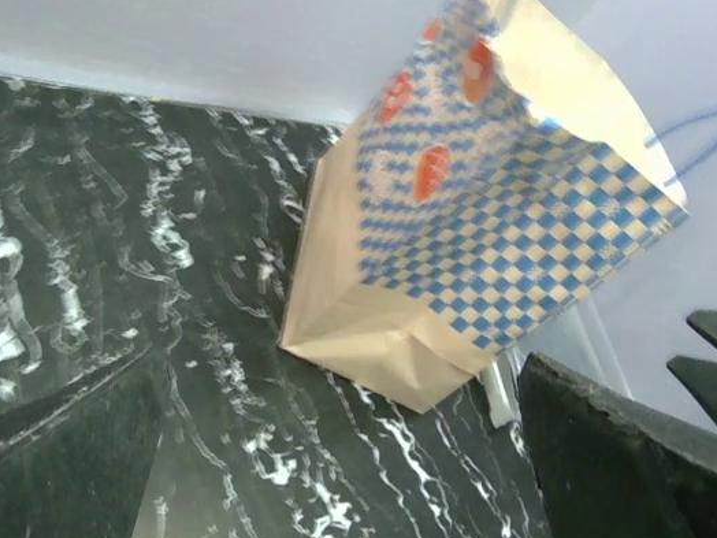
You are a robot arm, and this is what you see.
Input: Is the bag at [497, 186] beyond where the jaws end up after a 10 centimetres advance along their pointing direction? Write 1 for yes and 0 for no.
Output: 1
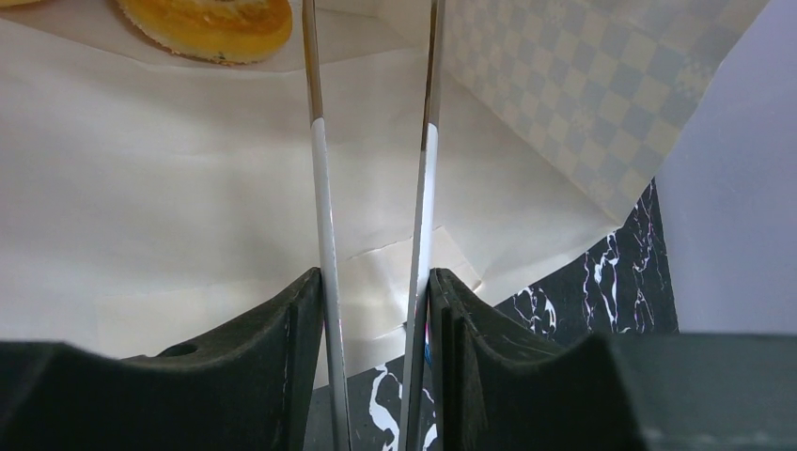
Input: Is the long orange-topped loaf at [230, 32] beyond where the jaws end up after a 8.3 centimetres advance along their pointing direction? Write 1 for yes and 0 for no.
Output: 1
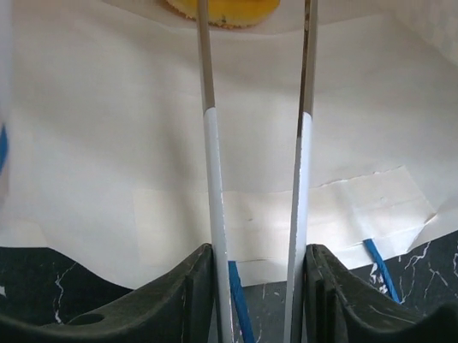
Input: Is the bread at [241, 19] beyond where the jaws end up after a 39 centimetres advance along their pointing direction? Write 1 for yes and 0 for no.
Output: 0
